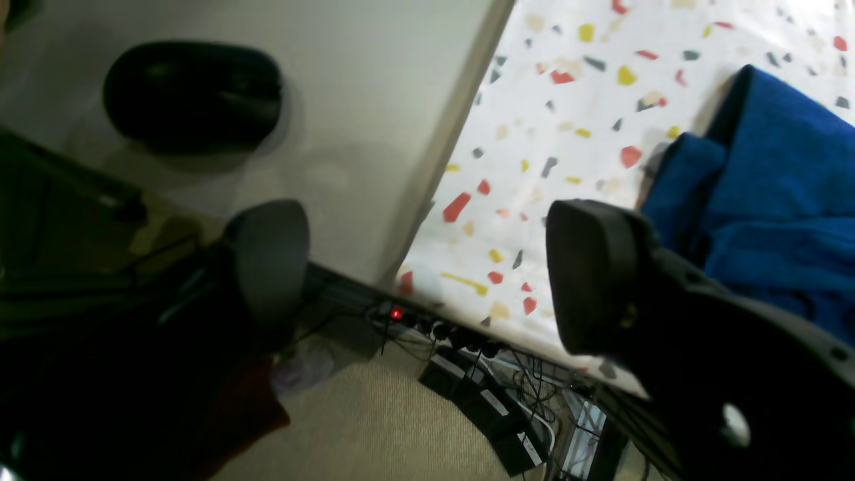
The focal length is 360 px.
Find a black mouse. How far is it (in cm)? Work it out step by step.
Location: (194, 93)
Edges: (103, 98), (281, 98)
Span in pixels = 281 - 103 = 178 px
Actual span: about 10.4 cm
Distance from the camera = focal length * actual span / span in pixels = 360 * 10.4 / 178 = 21.0 cm
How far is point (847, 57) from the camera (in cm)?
21.4
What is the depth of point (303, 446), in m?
1.005
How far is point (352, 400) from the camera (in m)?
1.004
